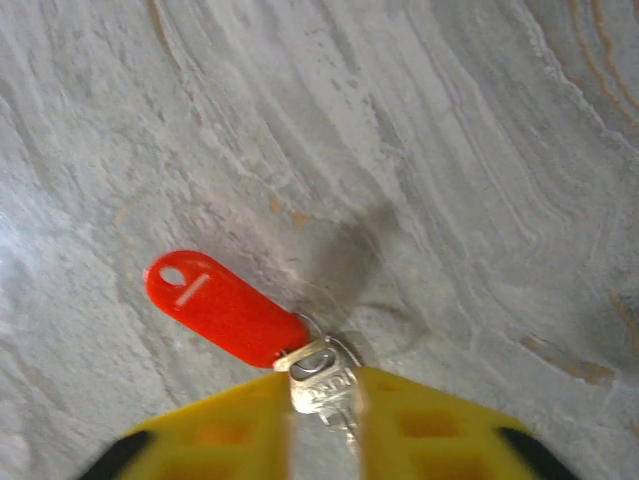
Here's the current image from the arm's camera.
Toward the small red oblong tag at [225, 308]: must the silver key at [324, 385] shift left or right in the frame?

Left.

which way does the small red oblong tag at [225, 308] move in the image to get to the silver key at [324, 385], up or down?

Down.

